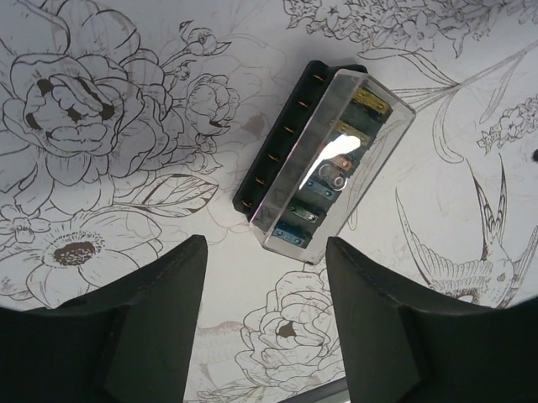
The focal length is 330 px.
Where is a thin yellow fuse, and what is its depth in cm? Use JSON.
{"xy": [363, 96], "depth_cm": 15.7}
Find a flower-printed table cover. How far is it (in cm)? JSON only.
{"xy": [140, 105], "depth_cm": 17.0}
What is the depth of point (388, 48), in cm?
18.4
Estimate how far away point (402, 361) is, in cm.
6.5
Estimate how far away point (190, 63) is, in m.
0.17
